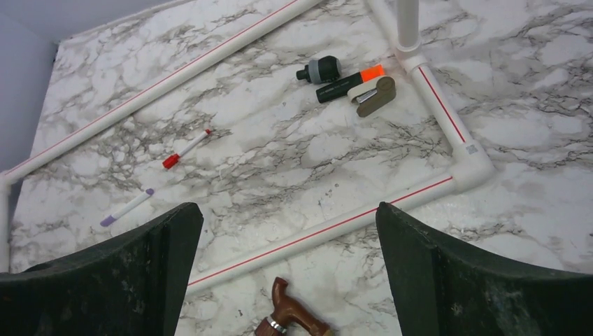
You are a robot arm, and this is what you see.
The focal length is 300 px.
**Question:** After trading the spots of the white pipe at (437, 187) and the copper-brown faucet at (289, 313), which way would the copper-brown faucet at (289, 313) have moved in the picture, left or right?
**Answer:** Right

**Question:** From the camera's view, which way, left or right, would the white pipe at (437, 187) need to slide to meet the gripper?
**Answer:** Left

**Question:** Turn the image a quarter turn anticlockwise: which of the copper-brown faucet at (289, 313) or the white pipe at (437, 187) is then nearer the right-hand edge?
**Answer:** The copper-brown faucet

